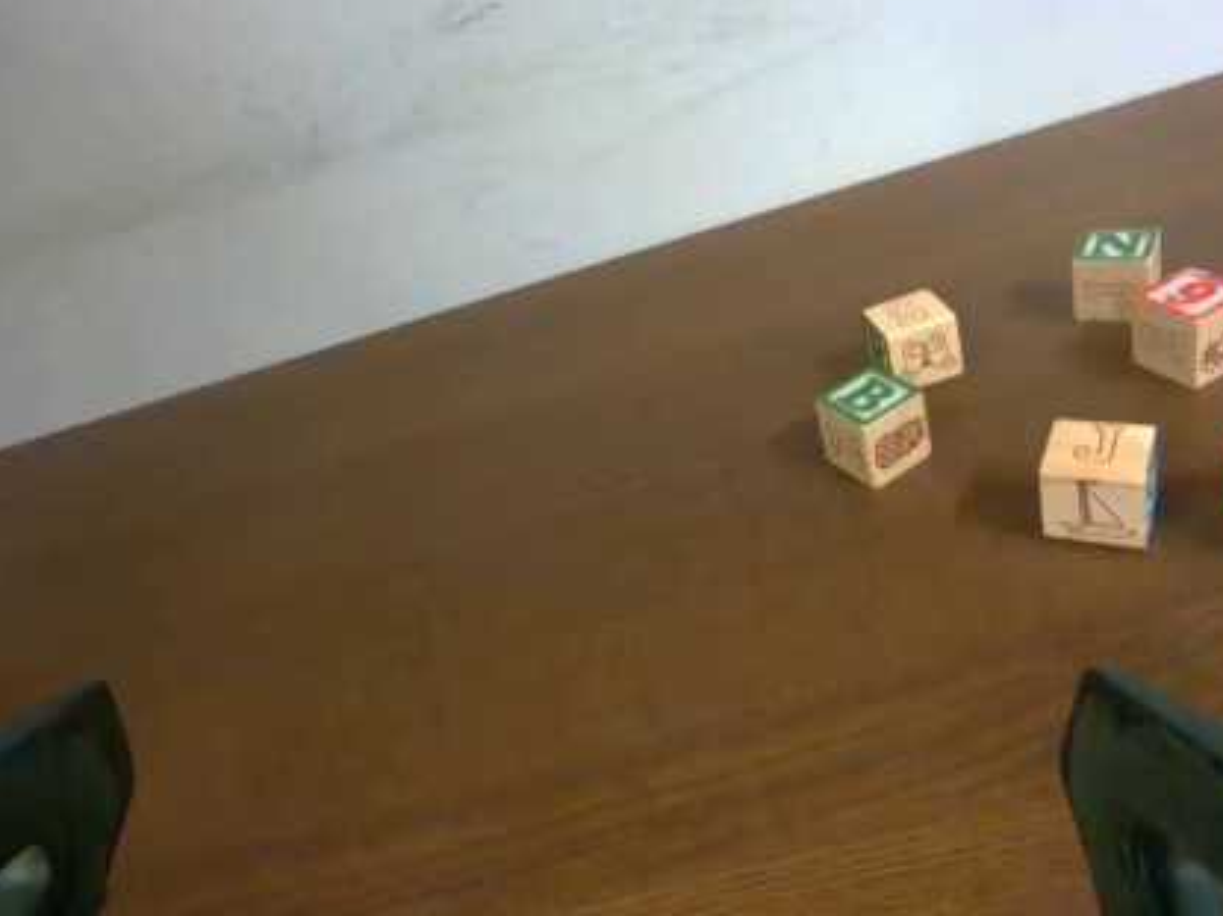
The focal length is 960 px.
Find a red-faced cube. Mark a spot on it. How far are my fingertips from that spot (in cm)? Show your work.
Where the fingertips would meet: at (594, 726), depth ≈ 9.5 cm
Red-faced cube: at (1195, 310), depth ≈ 35.0 cm
Forward = object depth − fingertip depth = 35.0 − 9.5 = 25.5 cm
Right of the fingertips ≈ 21.8 cm
Down from the fingertips ≈ -6.2 cm
Straight-line distance = √(forward² + right² + down²) = √(25.5² + 21.8² + (-6.2)²) = 34.1 cm
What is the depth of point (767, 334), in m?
0.491
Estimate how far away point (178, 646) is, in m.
0.415
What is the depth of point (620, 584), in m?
0.366
